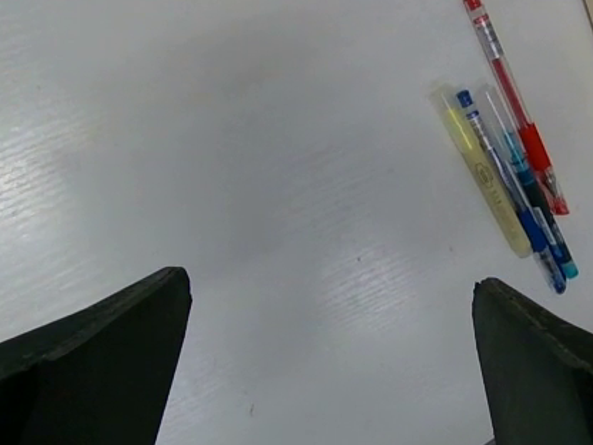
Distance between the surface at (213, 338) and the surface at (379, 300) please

3.7 inches

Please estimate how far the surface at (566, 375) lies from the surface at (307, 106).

9.0 inches

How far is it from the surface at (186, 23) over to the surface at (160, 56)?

0.8 inches

